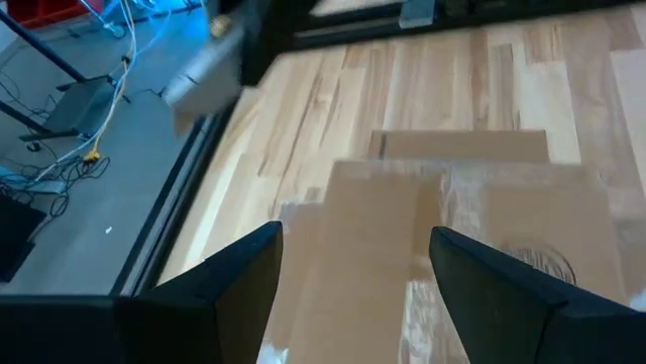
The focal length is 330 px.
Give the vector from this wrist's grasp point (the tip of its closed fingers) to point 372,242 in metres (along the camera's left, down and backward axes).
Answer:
(-0.027, 0.025, -0.146)

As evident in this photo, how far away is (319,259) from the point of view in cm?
26.6

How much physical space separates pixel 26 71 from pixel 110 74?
1.021 metres

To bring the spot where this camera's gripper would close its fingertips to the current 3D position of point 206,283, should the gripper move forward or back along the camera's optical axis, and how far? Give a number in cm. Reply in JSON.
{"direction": "back", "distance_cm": 4.4}

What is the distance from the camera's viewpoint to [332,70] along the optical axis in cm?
54.1

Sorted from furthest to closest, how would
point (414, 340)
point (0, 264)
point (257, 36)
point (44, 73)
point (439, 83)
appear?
point (44, 73) > point (0, 264) > point (439, 83) > point (414, 340) > point (257, 36)

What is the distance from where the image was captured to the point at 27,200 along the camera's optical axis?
6.810ft

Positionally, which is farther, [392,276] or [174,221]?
[174,221]

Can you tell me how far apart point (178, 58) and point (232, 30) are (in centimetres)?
266.9

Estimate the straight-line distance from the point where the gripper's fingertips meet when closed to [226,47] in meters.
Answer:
0.118

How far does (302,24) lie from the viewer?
0.584 ft

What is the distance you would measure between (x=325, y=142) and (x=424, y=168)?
218mm

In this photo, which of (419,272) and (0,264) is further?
(0,264)

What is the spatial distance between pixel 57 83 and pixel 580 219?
3.464 m

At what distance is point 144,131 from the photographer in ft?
6.863

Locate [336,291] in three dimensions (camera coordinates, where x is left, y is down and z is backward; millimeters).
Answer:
(-8, 80, -247)

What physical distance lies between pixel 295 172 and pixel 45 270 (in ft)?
6.525

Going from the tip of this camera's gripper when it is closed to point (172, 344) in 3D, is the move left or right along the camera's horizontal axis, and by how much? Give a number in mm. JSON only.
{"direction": "left", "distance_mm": 31}

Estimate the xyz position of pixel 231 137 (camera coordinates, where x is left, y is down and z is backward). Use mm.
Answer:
(156, -79, -540)

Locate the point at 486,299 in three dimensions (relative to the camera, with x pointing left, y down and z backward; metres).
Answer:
(-0.036, 0.026, -0.073)

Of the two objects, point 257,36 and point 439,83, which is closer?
point 257,36

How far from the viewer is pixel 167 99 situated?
157 millimetres

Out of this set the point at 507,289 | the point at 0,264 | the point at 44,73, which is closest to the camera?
the point at 507,289

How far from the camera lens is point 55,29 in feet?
10.434

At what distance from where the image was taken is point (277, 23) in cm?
16.7

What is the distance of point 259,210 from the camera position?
0.446 meters

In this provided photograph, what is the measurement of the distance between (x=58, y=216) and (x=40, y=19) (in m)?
2.206
